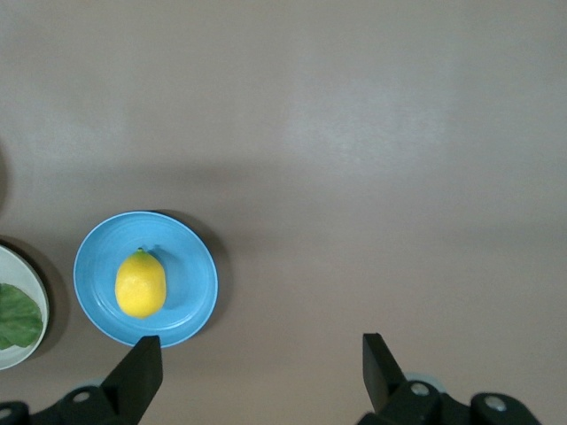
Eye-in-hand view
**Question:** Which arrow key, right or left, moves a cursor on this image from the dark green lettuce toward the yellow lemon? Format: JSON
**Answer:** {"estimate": "right"}

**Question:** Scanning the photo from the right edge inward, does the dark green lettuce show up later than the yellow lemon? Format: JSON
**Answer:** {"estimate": "yes"}

